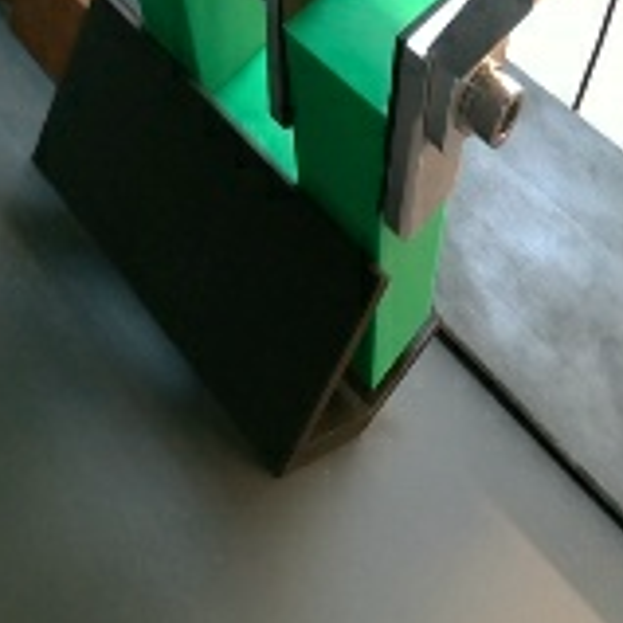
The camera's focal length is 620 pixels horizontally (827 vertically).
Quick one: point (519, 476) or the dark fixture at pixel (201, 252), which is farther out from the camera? Point (519, 476)
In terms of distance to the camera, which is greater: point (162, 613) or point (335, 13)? Point (335, 13)
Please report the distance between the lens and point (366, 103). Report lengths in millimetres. 121 millimeters
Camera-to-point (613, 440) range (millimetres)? 351 millimeters
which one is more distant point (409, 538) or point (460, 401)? Point (460, 401)
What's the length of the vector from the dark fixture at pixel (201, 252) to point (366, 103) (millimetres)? 69 millimeters
